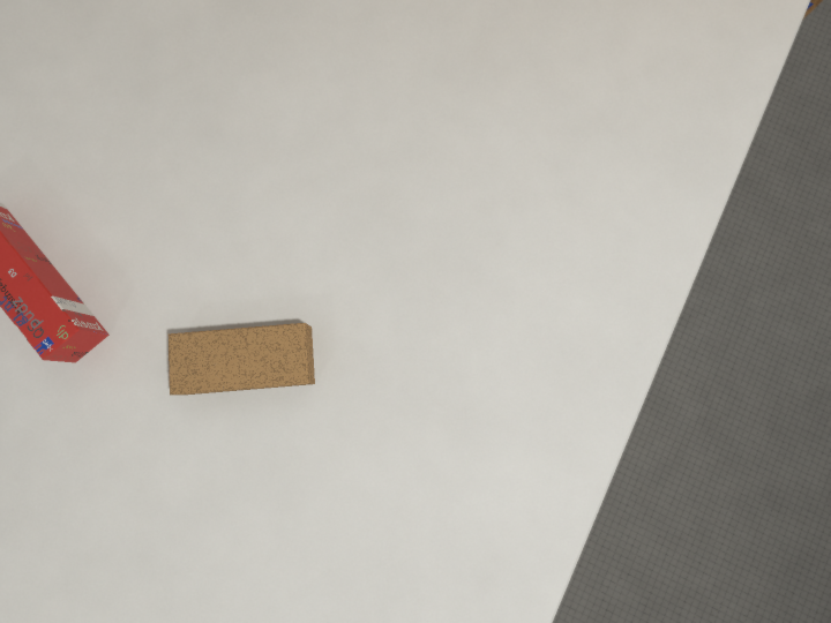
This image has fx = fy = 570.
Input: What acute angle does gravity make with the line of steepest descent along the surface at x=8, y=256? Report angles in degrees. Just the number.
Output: 89
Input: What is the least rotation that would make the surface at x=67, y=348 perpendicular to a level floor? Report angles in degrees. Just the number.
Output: 0
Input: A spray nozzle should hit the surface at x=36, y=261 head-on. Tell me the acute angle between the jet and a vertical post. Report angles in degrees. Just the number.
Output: 90
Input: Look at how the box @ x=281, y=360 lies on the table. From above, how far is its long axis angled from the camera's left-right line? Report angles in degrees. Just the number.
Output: 5
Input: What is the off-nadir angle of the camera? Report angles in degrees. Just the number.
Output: 8
